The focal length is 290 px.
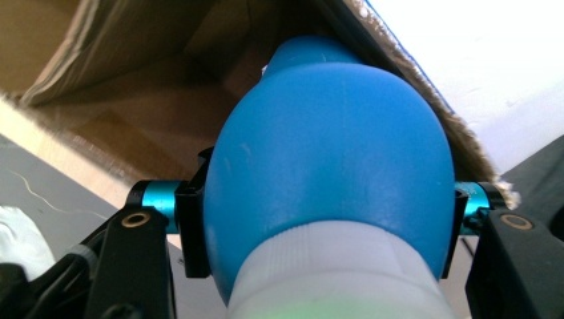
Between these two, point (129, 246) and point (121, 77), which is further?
point (121, 77)

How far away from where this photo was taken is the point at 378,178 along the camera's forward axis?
0.07 metres

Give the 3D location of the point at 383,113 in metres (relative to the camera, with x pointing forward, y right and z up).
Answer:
(0.068, 0.024, 0.011)

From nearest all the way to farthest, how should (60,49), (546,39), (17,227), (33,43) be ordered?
1. (60,49)
2. (33,43)
3. (546,39)
4. (17,227)

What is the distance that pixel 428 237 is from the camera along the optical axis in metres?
0.07

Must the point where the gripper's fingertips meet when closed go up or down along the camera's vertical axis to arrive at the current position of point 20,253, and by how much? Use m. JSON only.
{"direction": "down", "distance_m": 0.106}

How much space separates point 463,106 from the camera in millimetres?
255

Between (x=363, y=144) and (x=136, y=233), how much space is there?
57 millimetres

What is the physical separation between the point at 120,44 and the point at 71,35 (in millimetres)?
32

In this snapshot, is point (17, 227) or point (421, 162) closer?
point (421, 162)

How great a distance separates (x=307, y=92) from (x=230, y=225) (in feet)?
0.12

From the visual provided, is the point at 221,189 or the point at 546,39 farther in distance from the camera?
the point at 546,39

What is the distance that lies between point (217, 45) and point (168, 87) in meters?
0.08

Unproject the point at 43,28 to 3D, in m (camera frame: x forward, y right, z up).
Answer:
(0.129, -0.108, 0.059)

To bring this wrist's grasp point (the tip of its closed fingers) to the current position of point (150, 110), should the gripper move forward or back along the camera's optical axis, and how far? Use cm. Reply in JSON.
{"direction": "forward", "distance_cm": 2.9}

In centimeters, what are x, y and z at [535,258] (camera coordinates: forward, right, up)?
(6.0, 5.3, -2.1)

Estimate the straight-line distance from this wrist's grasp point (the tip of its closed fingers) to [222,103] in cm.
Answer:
13.2

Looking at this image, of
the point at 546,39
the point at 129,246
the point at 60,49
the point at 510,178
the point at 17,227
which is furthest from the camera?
the point at 510,178

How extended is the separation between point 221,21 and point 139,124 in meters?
0.14

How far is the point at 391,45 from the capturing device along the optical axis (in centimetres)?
8.3

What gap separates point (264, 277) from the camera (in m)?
0.05

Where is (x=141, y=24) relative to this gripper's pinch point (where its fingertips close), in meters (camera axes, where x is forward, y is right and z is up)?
(0.010, -0.070, 0.066)

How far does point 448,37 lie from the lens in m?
0.23

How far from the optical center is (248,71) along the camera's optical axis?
0.803ft

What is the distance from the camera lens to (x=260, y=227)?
0.215 ft

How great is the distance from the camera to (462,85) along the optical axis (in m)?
0.25

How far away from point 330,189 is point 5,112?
0.11 m
